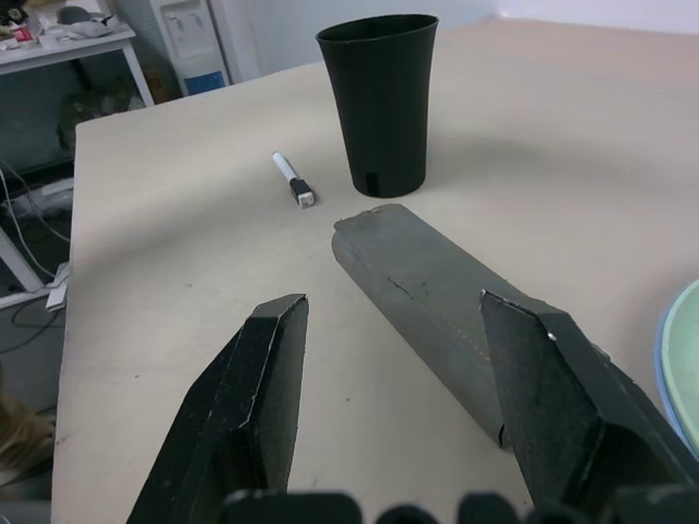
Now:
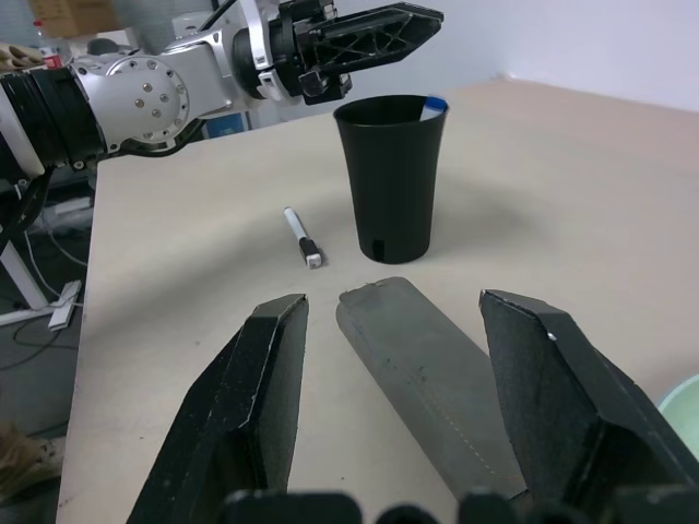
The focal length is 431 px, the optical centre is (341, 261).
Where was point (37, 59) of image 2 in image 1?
[6, 32]
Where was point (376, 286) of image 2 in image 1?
[372, 213]
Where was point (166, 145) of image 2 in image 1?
moved
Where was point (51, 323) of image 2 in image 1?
[49, 304]
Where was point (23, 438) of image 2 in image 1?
[32, 415]
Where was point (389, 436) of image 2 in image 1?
[393, 357]
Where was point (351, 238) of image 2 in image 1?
[343, 177]
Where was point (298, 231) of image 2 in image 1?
[288, 173]
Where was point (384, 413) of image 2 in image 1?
[387, 336]
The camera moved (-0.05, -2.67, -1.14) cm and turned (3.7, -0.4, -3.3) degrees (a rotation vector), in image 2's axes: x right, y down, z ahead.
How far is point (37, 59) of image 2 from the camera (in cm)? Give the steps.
Same point in image 1: (6, 32)
Lens distortion: small
With the camera's turn undone = (6, 32) rotated by (-3.7, 0.4, 3.3) degrees = (34, 50)
Disparity in y = 50 - 59 = -9 px, too small to triangulate
Depth by eye ≈ 148.5 cm
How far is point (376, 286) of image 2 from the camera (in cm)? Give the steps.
Same point in image 1: (372, 213)
Lens distortion: small
With the camera's turn undone = (372, 213) rotated by (-3.7, 0.4, 3.3) degrees = (377, 243)
Disparity in y = 243 - 286 = -43 px
Pixels from centre = 243 - 261 = -18 px
Depth = (focal length × move down - pixels from centre × move ahead) / disparity = (431 × (-2.67) - (-18) × (-1.14)) / (-43) = (-1150.77 - 20.52) / (-43) = -1171.29 / (-43) = 27.2 cm
